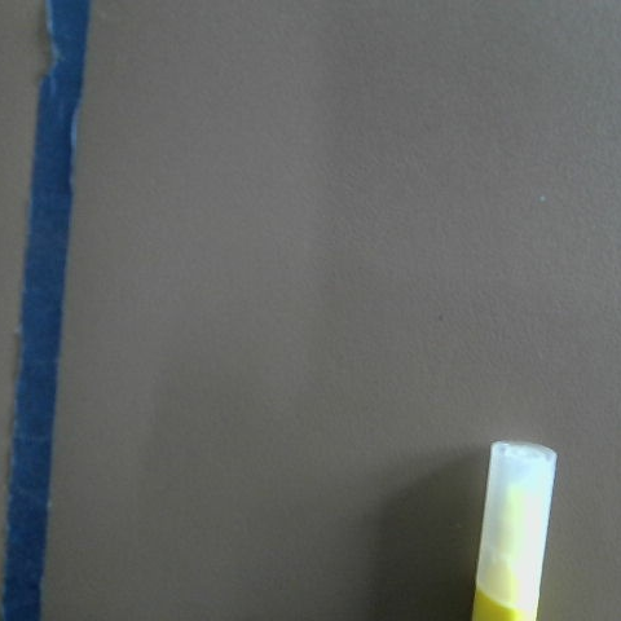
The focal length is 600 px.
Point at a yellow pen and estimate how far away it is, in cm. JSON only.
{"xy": [520, 475], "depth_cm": 14.1}
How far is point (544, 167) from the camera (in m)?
0.145
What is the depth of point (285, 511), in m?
0.150
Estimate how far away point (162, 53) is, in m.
0.140
